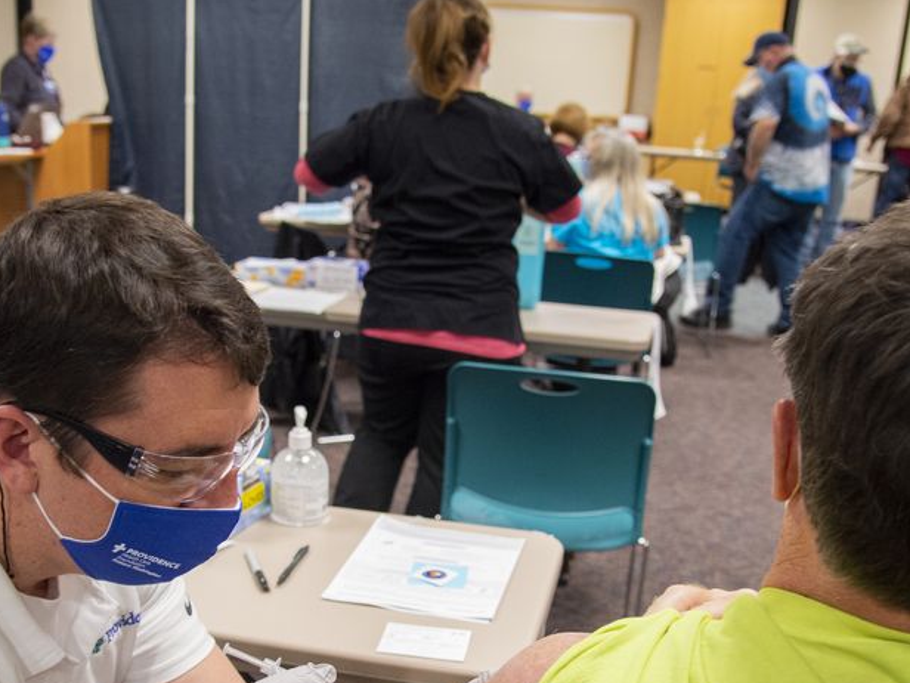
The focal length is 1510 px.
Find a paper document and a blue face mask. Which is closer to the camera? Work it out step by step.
Paper document: at (427, 571), depth ≈ 169.0 cm
Blue face mask: at (148, 540), depth ≈ 120.3 cm
Comparison: 120.3 < 169.0
Closer: blue face mask
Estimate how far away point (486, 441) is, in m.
2.412
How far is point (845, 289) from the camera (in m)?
0.856
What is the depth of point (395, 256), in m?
2.625
